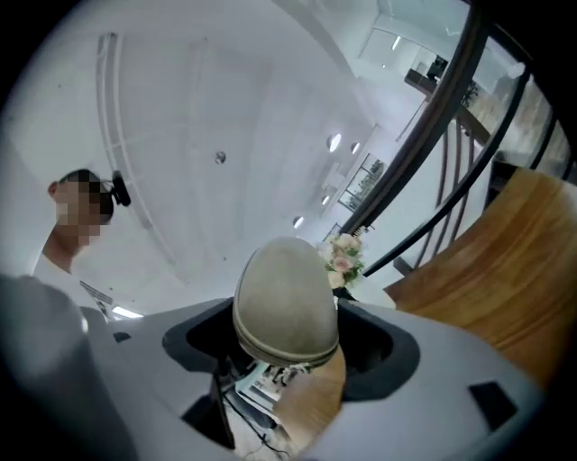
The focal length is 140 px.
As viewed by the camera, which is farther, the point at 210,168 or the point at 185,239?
the point at 185,239

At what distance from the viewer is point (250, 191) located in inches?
145.77

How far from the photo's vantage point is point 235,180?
3104mm

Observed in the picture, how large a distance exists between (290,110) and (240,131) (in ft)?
4.929

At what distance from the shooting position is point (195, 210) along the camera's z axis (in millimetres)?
2658

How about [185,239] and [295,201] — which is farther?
[295,201]

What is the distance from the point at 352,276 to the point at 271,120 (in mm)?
3615

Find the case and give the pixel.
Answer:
[287, 306]

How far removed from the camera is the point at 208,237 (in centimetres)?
344.2

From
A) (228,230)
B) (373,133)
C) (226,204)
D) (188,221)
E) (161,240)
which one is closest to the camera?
(161,240)

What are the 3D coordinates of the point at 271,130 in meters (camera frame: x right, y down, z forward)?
(-0.389, -2.484, 2.840)

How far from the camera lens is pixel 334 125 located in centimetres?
397.0

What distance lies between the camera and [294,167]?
4418mm

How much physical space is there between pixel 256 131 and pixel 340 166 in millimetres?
4609

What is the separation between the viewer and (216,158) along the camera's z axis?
1.704 m

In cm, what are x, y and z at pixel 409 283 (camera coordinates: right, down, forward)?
(40.0, 16.6, 34.4)

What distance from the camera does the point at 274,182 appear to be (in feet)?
13.902

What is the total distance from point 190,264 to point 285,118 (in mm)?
4682
